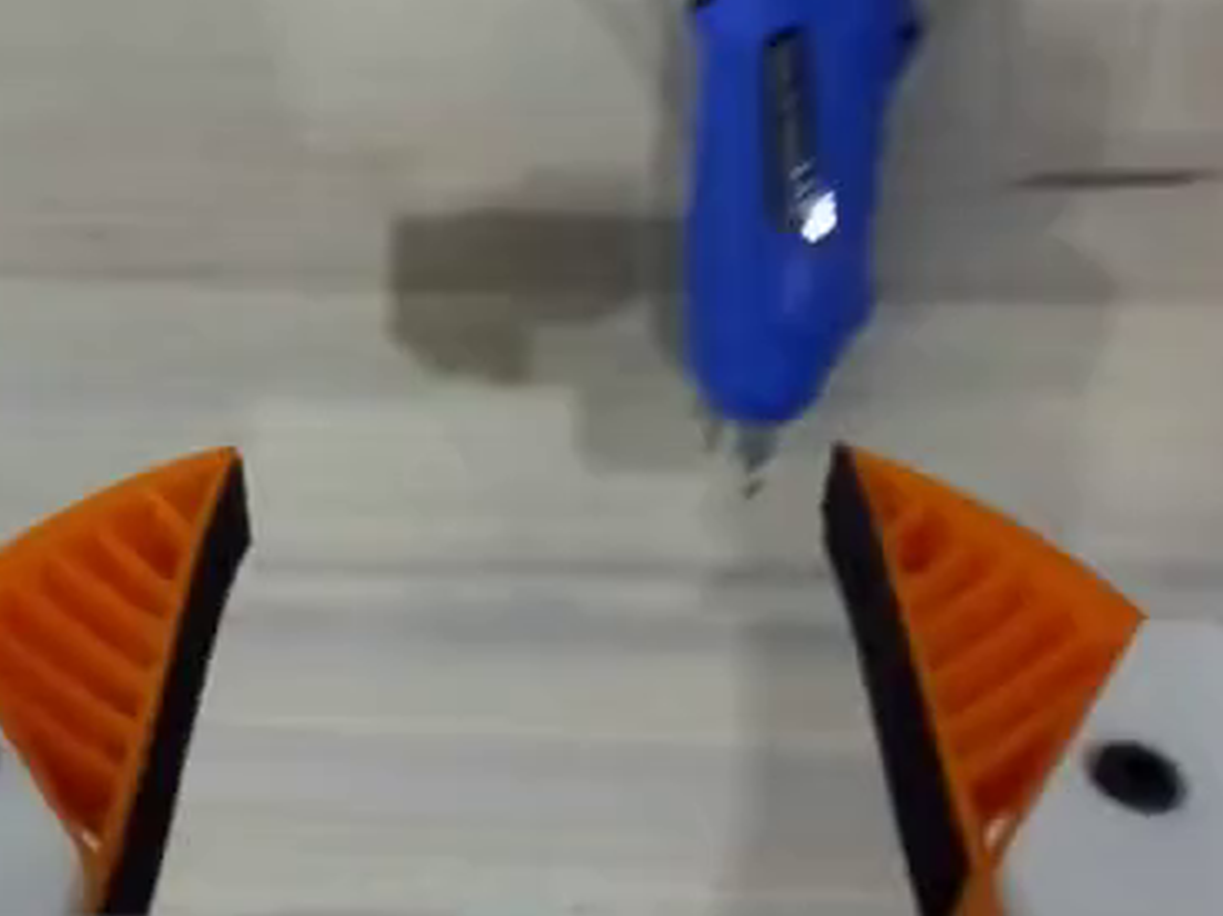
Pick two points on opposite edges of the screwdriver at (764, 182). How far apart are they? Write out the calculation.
Physical size: about 4.6 cm
Endpoints: (686, 180), (876, 186)
Size in the image = sqrt((876 - 686)^2 + (186 - 180)^2) = 190 px
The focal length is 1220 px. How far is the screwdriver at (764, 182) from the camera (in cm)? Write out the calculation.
Distance = focal length * physical size / size in the image = 1220 * 4.6 / 190 = 29.5 cm
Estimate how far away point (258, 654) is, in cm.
38.9
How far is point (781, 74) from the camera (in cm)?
28.8
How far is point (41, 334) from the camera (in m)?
0.361
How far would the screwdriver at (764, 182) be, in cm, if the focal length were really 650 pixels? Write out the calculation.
Distance = focal length * physical size / size in the image = 650 * 4.6 / 190 = 15.7 cm
